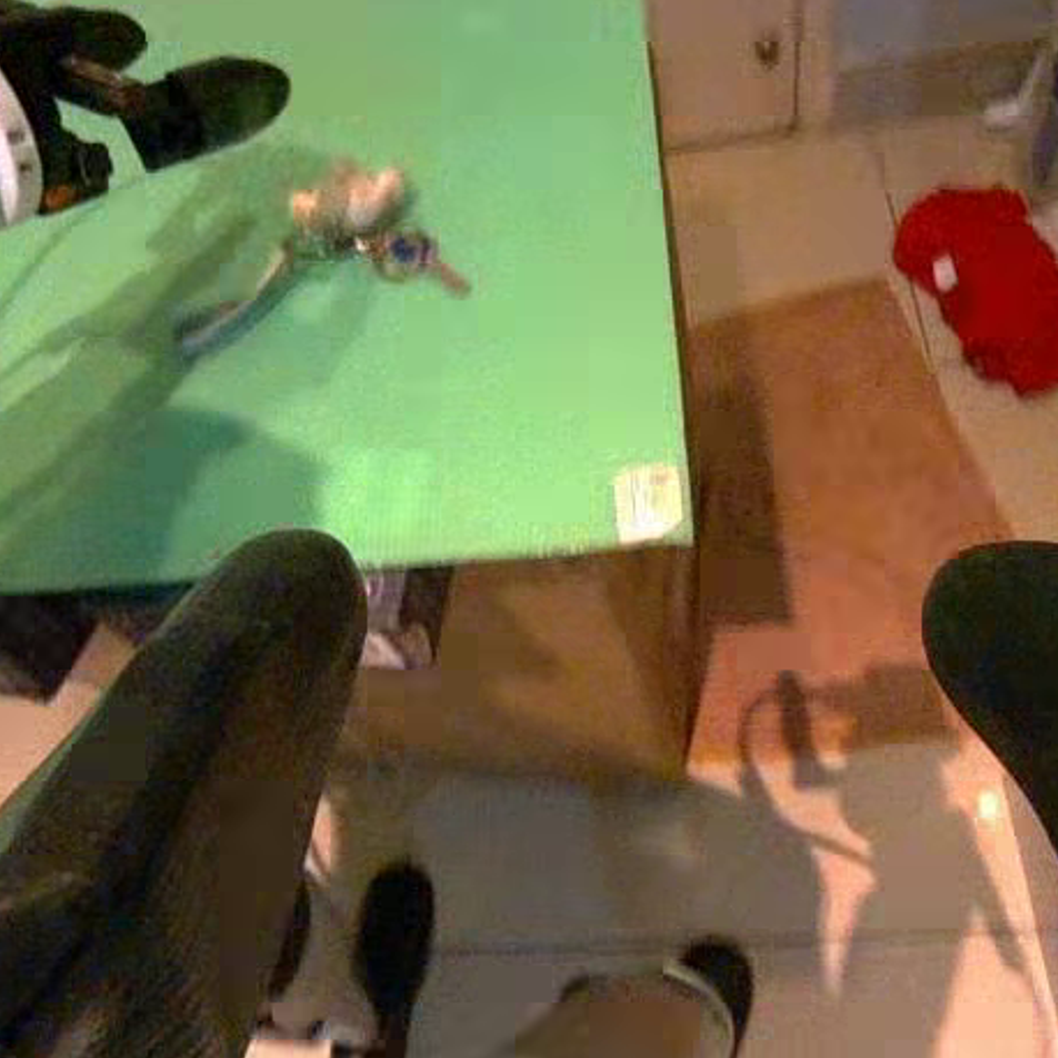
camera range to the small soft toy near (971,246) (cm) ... 95.7
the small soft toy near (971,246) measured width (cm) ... 11.9
